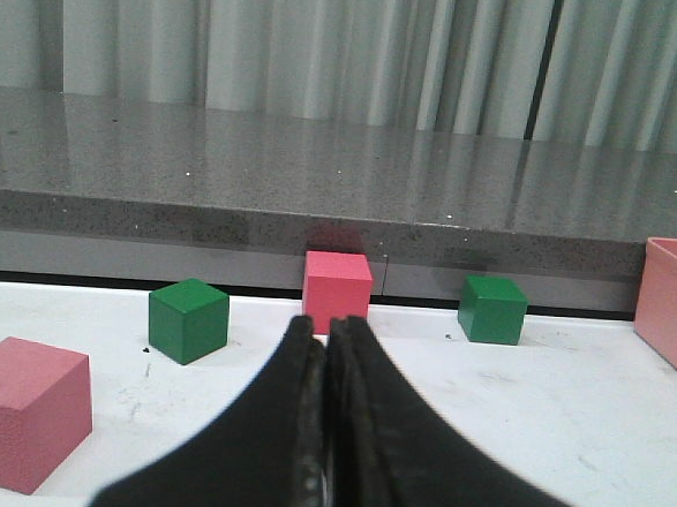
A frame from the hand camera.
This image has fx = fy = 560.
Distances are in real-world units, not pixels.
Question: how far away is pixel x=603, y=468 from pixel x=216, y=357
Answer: The distance is about 30.6 cm.

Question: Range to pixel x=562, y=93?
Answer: Maybe 117.9 cm.

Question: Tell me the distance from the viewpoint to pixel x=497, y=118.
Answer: 119.7 cm, roughly.

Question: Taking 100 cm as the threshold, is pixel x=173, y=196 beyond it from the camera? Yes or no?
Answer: No.

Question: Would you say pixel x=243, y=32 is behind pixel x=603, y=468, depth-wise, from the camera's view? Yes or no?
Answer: Yes.

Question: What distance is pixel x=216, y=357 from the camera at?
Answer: That's 48.4 cm.

